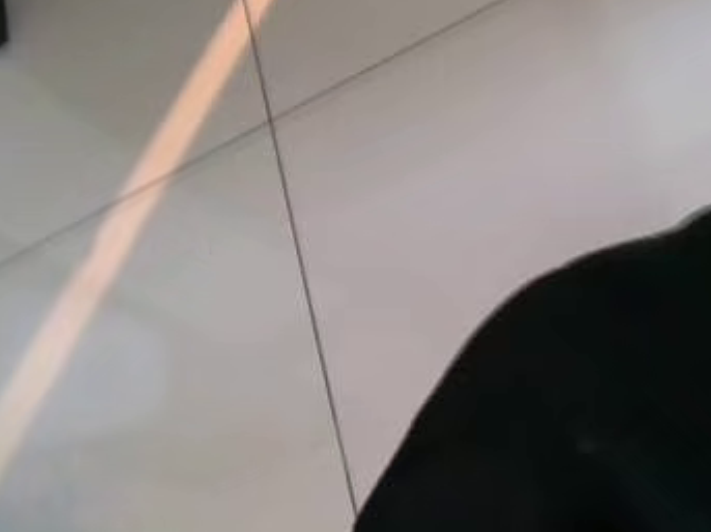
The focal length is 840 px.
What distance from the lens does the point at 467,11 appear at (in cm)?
96.6

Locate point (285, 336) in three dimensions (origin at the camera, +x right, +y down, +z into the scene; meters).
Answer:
(-0.074, 0.078, 0.939)

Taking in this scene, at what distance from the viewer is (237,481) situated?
2.983 ft

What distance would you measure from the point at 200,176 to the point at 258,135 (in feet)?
0.290

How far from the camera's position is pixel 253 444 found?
0.912 m

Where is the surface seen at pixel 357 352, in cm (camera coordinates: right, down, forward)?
(0.3, 9.1, 89.1)

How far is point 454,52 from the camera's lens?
95.5cm

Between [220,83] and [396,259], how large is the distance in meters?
0.357

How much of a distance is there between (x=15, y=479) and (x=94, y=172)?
0.391 metres

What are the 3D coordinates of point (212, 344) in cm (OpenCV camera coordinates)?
(-15.7, 9.0, 98.1)

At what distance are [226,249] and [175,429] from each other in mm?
212

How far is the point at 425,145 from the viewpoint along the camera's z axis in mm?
934

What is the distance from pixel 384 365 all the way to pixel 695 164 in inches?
14.32

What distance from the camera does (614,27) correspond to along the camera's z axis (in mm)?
874

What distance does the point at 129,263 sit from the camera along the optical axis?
3.537 feet

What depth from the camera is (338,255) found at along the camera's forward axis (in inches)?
37.00

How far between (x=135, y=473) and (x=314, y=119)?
449mm

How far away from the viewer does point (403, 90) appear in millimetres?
971
